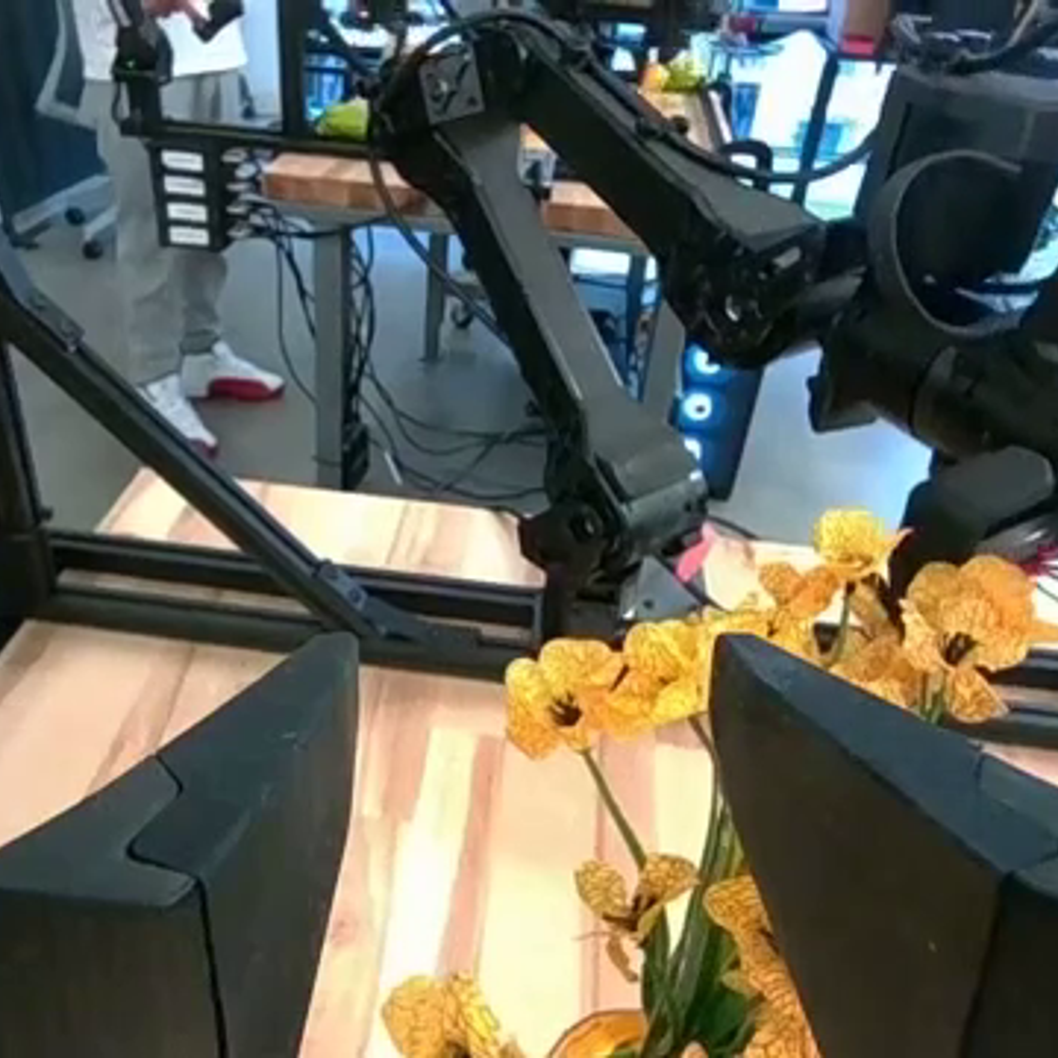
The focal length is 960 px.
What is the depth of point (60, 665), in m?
0.587
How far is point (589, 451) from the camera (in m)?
0.515
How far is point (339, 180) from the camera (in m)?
1.502
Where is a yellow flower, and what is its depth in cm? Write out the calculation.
Location: (562, 686)
Edge pixels: (564, 642), (564, 745)
Span in the image = 745 - 642 = 103 px
True span ~ 2.3 cm
Depth = focal length * true span / span in the image = 960 * 2.3 / 103 = 21.4 cm
